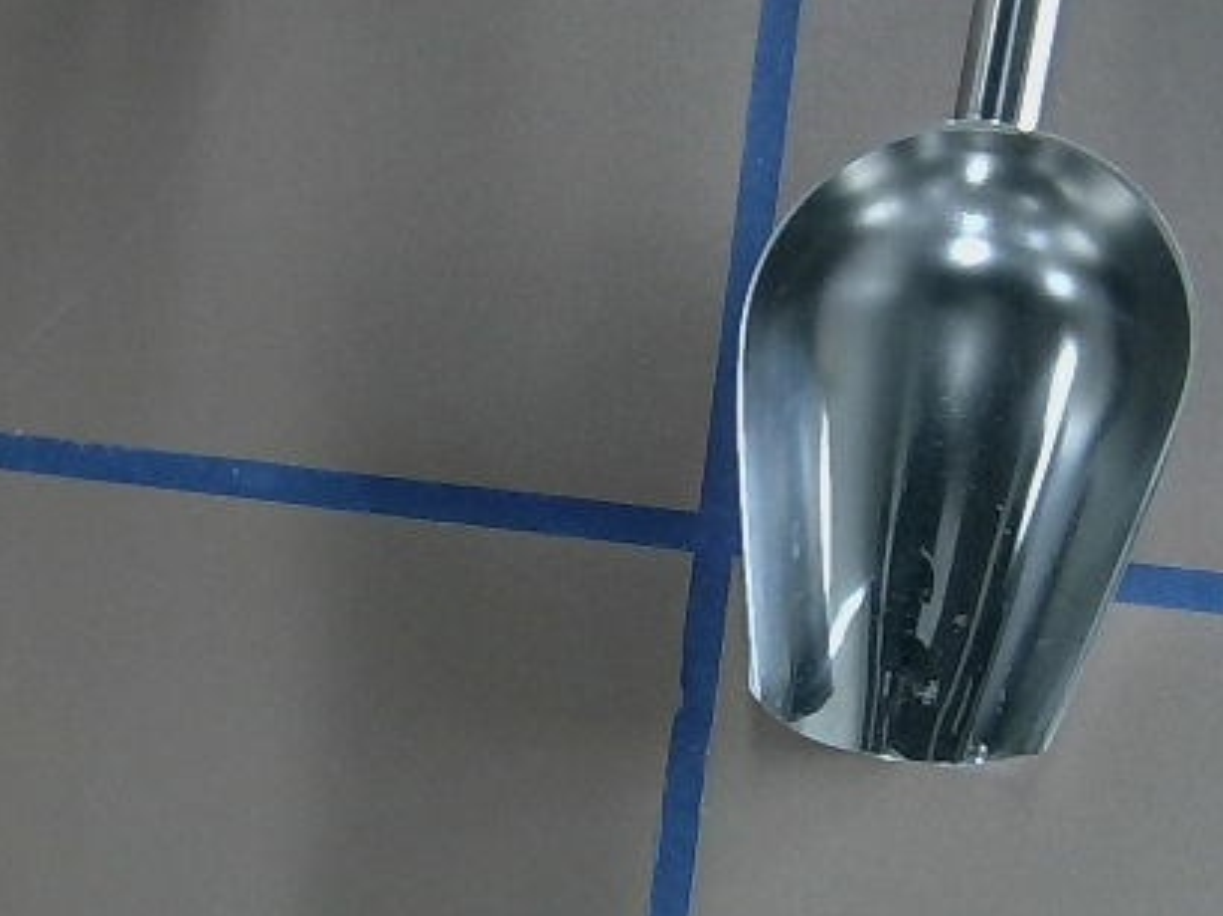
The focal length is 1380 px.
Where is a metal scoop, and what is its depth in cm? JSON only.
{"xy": [970, 308], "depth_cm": 30.6}
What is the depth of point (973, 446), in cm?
31.1
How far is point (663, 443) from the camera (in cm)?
34.9
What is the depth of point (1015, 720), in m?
0.316
